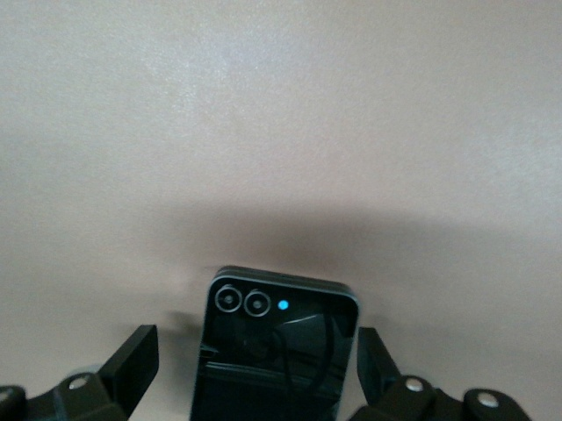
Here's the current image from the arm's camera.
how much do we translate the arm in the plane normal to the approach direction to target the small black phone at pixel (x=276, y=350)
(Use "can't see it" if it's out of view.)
Move 8 mm right and 3 mm down to align with the small black phone at pixel (x=276, y=350).
